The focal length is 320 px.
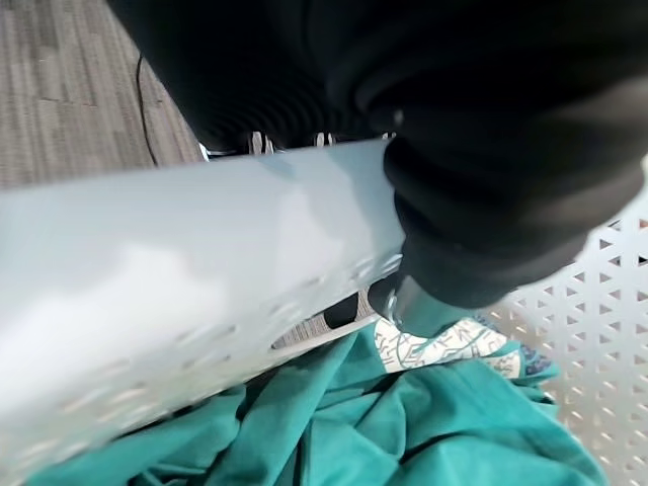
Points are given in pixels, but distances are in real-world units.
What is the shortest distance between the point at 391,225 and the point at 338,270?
17 millimetres

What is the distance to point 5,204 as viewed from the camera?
0.04 meters

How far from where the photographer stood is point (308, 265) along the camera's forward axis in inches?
2.67

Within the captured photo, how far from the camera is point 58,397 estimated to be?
2.10 inches

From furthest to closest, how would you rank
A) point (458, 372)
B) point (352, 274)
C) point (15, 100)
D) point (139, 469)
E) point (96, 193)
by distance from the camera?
point (15, 100), point (458, 372), point (139, 469), point (352, 274), point (96, 193)

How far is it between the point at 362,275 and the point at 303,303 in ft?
0.06

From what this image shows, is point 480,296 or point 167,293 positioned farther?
point 480,296

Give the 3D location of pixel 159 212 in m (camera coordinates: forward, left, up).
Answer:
(0.054, 0.029, 0.008)

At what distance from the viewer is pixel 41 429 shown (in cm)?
6.2

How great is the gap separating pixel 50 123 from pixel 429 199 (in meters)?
0.85

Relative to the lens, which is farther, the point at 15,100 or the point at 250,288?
the point at 15,100

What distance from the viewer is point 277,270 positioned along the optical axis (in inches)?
2.54

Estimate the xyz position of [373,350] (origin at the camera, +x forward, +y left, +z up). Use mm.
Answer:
(155, -21, -44)

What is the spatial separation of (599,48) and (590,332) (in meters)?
0.23

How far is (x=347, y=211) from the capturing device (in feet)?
0.23

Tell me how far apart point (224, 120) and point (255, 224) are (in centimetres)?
3.3

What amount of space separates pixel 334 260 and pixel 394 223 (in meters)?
0.02

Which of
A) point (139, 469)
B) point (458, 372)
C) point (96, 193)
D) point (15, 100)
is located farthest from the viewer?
point (15, 100)

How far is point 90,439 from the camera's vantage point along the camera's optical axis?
0.09 metres

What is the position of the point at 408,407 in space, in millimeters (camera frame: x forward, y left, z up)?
(157, -38, -73)

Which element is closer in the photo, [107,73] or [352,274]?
[352,274]

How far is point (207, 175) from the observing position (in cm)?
5.8

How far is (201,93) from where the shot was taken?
6.8 cm
